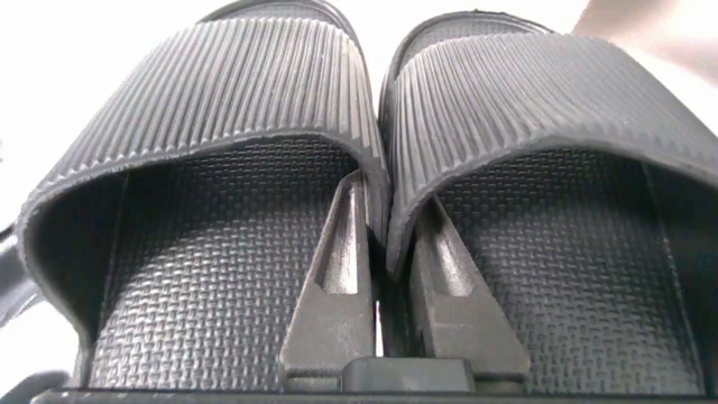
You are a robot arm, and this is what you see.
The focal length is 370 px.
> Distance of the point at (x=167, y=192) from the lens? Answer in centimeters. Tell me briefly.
The distance from the camera to the point at (x=167, y=192) is 11.6 centimeters.
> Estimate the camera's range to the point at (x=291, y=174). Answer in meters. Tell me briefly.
Along the camera's viewing axis, the point at (x=291, y=174) is 0.133 meters out.
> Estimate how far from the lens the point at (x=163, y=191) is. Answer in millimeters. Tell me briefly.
From the lens, the point at (x=163, y=191) is about 115 millimeters away.
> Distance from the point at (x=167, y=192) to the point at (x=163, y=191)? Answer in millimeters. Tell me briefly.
The point at (x=167, y=192) lies at a distance from the point at (x=163, y=191) of about 2 millimeters.
